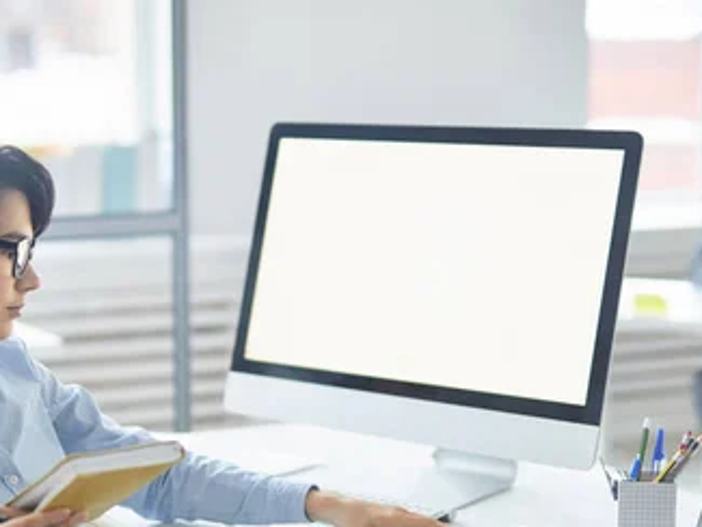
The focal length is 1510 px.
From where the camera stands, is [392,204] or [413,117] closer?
[392,204]

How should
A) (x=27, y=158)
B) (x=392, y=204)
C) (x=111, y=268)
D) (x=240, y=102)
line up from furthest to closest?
(x=240, y=102), (x=111, y=268), (x=392, y=204), (x=27, y=158)

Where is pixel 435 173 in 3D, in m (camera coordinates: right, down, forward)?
(0.11, -0.11, 1.89)

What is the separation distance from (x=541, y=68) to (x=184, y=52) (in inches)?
72.5

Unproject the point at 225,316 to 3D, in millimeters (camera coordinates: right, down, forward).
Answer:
(-332, 140, 3980)

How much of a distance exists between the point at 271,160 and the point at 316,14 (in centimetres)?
217

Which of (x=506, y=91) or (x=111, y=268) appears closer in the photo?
(x=111, y=268)

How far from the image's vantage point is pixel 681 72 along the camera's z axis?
174 inches

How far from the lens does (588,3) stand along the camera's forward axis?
14.9 feet

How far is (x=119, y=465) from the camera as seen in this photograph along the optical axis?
134 centimetres

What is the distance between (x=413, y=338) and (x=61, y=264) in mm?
1211

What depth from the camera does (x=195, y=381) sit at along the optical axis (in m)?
3.92

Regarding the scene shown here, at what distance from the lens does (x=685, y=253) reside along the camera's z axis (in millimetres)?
4211

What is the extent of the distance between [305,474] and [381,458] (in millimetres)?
129

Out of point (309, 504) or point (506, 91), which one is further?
point (506, 91)

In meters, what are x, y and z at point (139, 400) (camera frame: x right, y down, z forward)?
(-0.43, 0.28, 3.06)

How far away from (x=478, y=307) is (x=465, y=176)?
0.54 feet

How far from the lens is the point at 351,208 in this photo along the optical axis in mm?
1955

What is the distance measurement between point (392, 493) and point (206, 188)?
2238mm

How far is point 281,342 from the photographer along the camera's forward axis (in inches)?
78.5

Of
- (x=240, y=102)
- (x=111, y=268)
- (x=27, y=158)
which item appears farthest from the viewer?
(x=240, y=102)

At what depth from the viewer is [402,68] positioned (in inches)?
169

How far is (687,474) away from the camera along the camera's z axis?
1733mm
